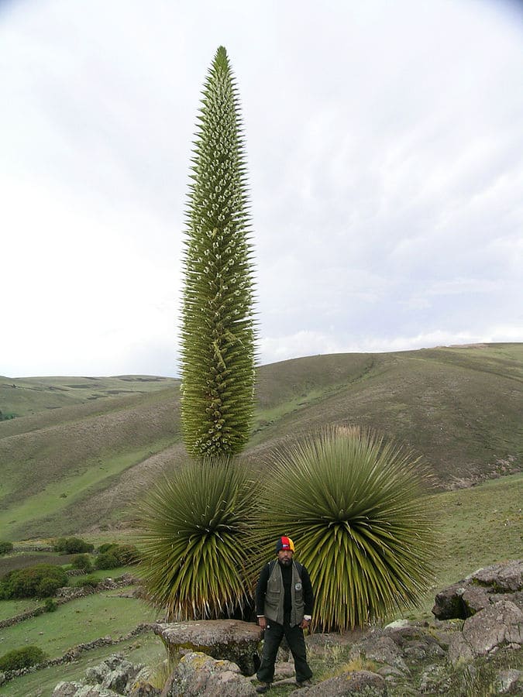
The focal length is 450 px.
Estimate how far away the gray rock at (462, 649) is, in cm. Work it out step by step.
Endpoints: (461, 631), (461, 663)
Physical span ≈ 33.7 cm
Apparent span = 663 - 631 = 32 px
Depth = focal length × physical span / apparent span = 450 × 33.7 / 32 = 473.9 cm
